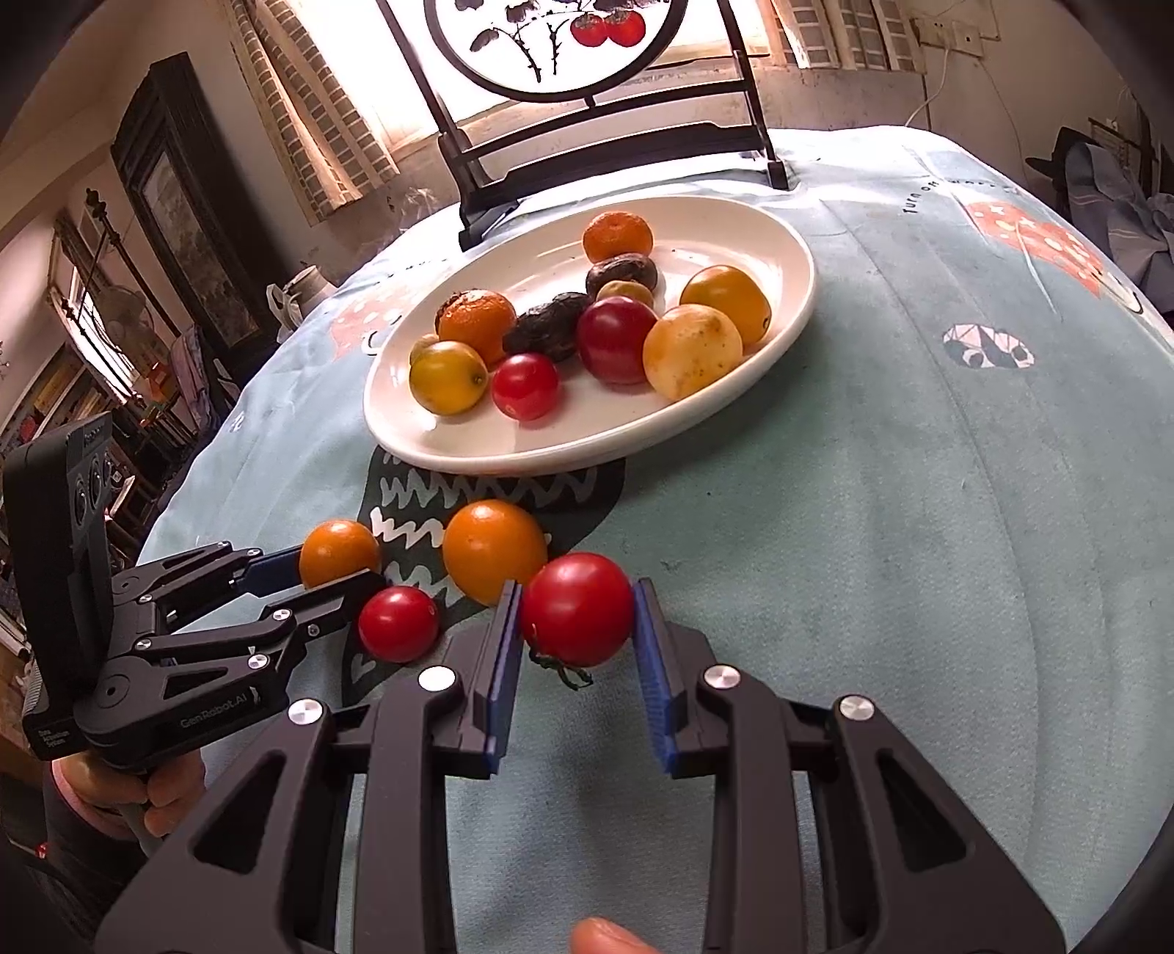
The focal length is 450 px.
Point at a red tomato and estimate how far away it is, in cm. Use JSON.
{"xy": [578, 610], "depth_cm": 10.3}
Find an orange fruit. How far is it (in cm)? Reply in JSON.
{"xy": [338, 551], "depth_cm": 16.5}
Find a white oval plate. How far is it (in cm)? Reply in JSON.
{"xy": [734, 213], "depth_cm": 23.5}
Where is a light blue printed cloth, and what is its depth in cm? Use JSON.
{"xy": [918, 551], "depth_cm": 10.8}
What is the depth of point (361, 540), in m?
0.173
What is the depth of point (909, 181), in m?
0.254
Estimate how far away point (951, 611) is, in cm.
9.2
